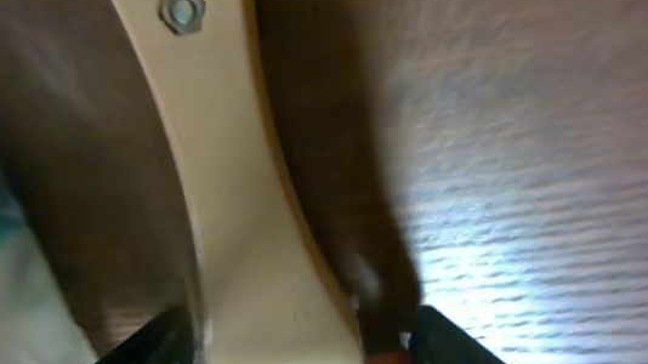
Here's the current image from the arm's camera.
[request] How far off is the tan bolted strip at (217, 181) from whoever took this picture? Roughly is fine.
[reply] about 7 cm
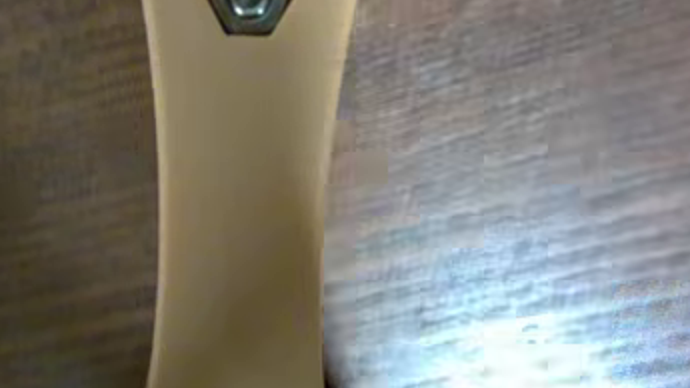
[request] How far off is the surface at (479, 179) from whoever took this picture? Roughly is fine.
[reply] about 9 cm
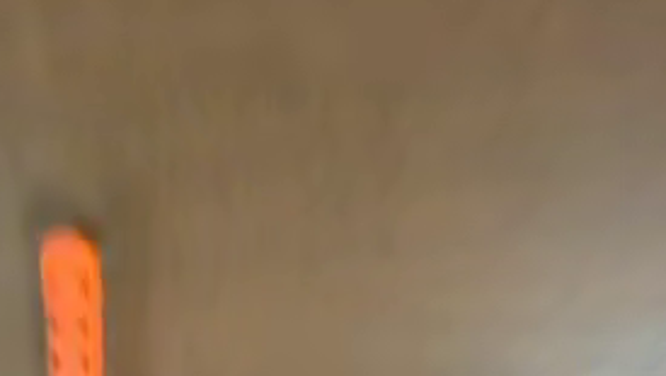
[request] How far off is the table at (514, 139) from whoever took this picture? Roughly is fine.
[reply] about 29 cm
